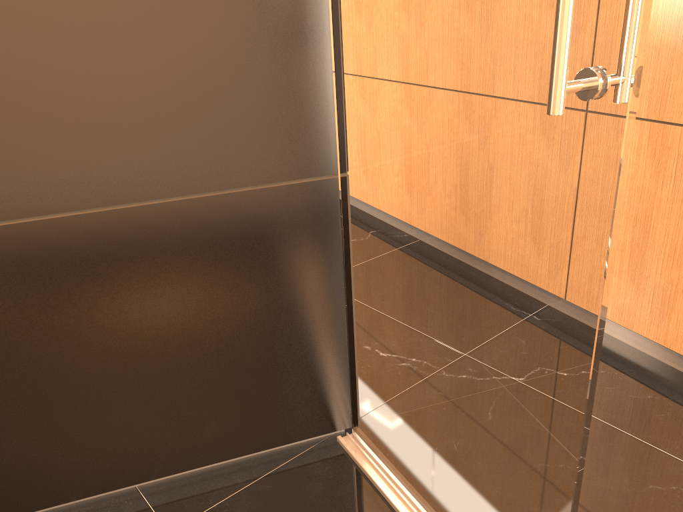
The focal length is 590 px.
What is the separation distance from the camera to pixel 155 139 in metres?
1.46

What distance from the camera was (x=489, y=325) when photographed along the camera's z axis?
1209mm

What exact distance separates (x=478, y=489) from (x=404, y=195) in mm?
711

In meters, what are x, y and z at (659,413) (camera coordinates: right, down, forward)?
(1.11, 0.55, 2.06)

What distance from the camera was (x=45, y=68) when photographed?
1.33 m

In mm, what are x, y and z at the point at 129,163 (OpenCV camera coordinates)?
(-523, -229, 1457)

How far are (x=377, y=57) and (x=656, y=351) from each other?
1.76 meters

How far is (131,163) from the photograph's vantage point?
146 cm

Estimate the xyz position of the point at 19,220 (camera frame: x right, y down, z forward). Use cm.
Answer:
(-78, -9, 143)

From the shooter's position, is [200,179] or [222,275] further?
[222,275]

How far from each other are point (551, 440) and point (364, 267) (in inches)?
27.1

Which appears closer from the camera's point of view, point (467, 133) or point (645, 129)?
point (467, 133)

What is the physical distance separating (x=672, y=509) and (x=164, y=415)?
1493mm

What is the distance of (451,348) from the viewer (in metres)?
1.35

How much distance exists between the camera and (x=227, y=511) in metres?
1.76

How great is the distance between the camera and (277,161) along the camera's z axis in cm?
158

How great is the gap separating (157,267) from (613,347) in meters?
1.88

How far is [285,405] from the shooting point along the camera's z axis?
188 cm

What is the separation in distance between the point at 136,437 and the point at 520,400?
1144 mm

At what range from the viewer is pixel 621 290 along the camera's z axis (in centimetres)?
237

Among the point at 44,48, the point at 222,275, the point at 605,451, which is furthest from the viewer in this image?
the point at 605,451

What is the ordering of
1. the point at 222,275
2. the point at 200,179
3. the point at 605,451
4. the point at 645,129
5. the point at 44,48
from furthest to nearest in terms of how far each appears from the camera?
the point at 645,129, the point at 605,451, the point at 222,275, the point at 200,179, the point at 44,48

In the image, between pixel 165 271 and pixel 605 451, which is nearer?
pixel 165 271
